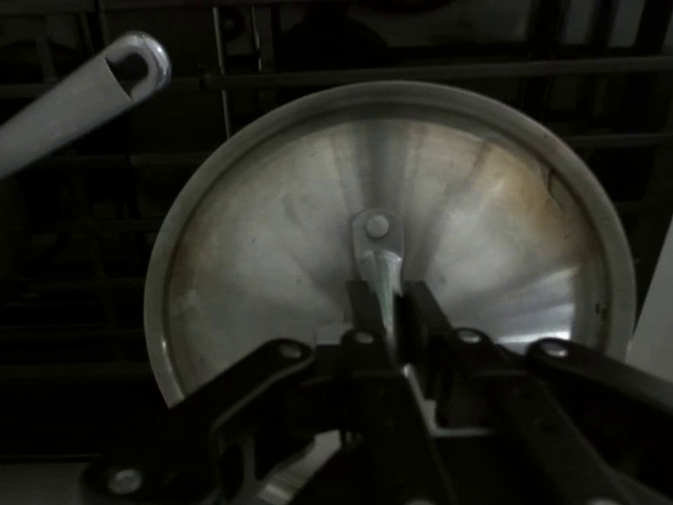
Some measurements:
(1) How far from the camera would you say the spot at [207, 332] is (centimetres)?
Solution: 20.8
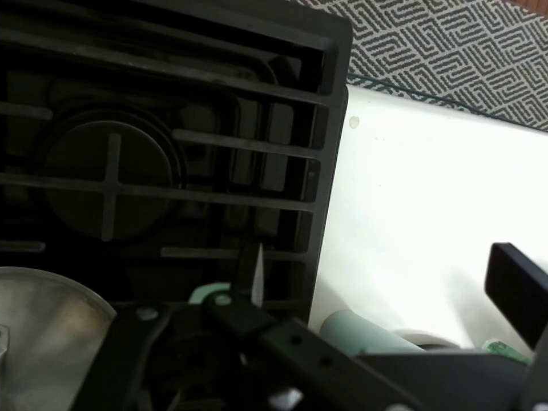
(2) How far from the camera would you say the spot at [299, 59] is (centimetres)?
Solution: 40.1
